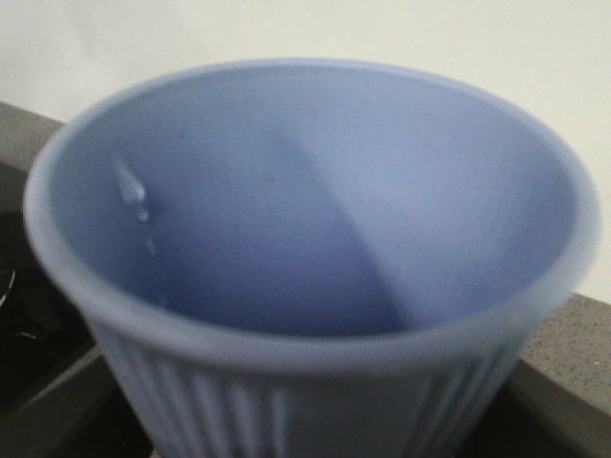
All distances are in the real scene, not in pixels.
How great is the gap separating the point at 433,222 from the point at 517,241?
0.085 ft

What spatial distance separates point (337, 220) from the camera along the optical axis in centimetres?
12.6

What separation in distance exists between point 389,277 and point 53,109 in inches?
22.48

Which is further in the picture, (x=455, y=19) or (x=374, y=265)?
(x=455, y=19)

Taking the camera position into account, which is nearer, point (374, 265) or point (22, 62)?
point (374, 265)

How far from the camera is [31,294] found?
333mm

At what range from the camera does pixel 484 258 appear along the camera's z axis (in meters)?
0.098

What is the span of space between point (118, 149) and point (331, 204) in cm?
5.5

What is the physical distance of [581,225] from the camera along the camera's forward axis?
0.068 m

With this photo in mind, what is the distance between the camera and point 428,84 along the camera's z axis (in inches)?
4.08

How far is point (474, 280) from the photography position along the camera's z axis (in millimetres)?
101

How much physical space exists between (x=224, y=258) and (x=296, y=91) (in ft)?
0.152

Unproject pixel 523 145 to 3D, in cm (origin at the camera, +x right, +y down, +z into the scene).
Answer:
(4.1, -1.4, 8.9)

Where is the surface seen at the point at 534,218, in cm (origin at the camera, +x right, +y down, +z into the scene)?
(4.0, 0.0, 8.3)

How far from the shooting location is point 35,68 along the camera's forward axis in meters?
0.546

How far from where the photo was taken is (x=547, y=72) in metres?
0.311

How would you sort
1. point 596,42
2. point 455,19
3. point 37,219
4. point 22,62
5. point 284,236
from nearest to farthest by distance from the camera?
point 37,219
point 284,236
point 596,42
point 455,19
point 22,62

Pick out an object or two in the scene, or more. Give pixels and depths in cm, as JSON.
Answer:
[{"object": "cup", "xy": [305, 259], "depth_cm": 13.1}]
